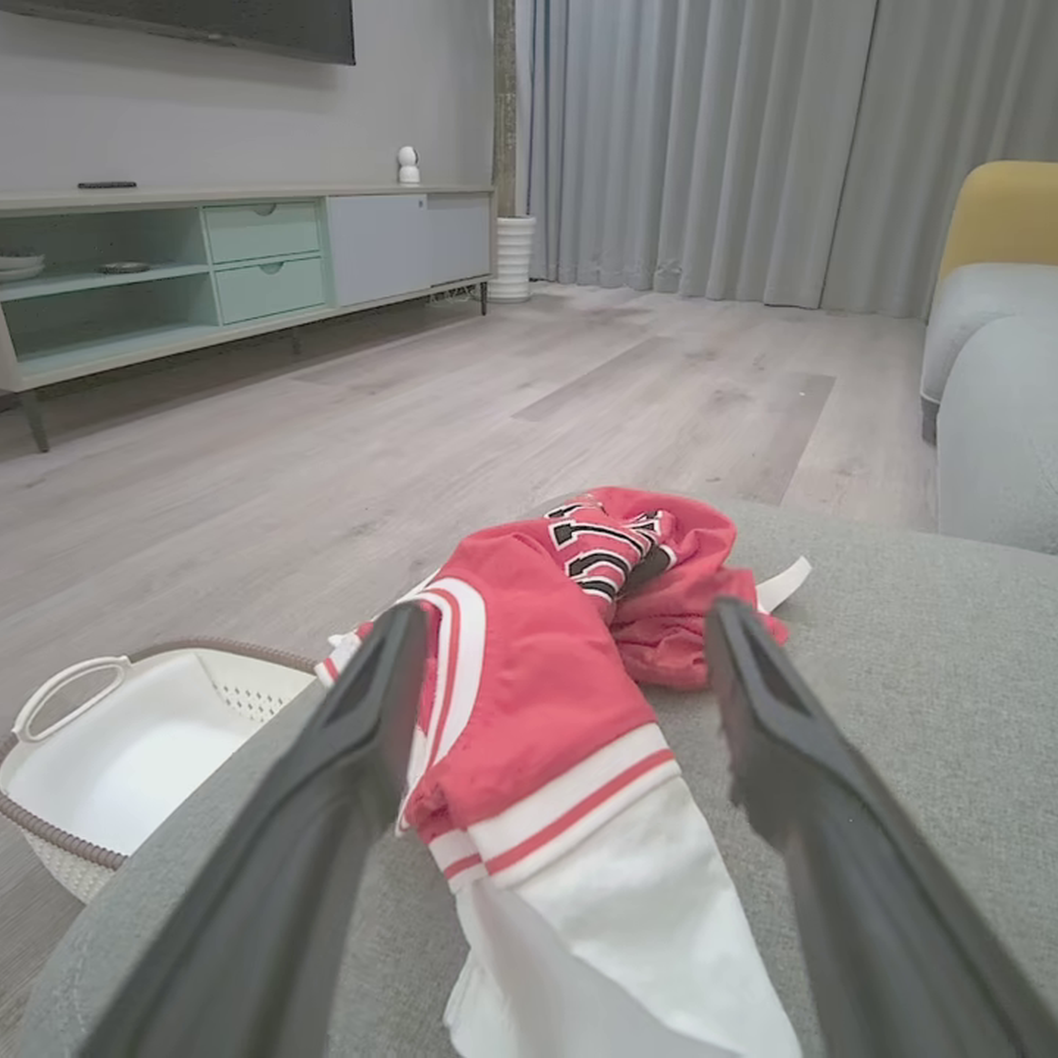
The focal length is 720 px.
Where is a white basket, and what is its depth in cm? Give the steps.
Position in the image: (87, 781)
Edge pixels: (24, 833), (219, 641)
Size in the image = sqrt((219 - 24)^2 + (833 - 641)^2) = 274 px
Physical size ≈ 23.9 cm
Distance from the camera = focal length * physical size / size in the image = 720 * 23.9 / 274 = 62.8 cm
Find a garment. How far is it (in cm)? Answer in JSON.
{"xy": [551, 813], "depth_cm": 18.9}
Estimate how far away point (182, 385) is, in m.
2.053
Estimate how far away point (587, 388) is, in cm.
213.6
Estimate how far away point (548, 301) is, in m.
3.514
